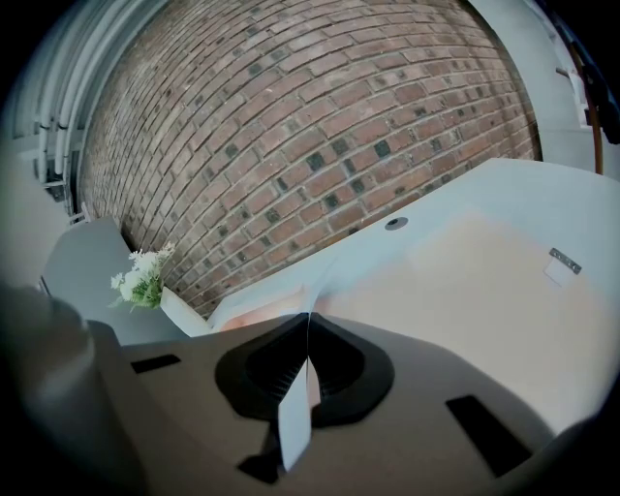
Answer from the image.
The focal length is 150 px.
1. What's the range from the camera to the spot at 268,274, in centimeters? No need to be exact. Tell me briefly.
The spot at 268,274 sits 53 centimeters from the camera.
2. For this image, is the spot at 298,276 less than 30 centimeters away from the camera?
No.
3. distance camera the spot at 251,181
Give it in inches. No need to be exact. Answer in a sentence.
Seen from the camera, the spot at 251,181 lies at a depth of 16 inches.
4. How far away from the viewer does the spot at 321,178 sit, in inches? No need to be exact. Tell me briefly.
The spot at 321,178 sits 15 inches from the camera.
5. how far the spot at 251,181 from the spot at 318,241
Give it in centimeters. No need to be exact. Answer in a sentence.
The vector from the spot at 251,181 to the spot at 318,241 has a length of 28 centimeters.
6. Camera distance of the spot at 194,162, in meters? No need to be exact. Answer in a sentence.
Seen from the camera, the spot at 194,162 lies at a depth of 0.38 meters.
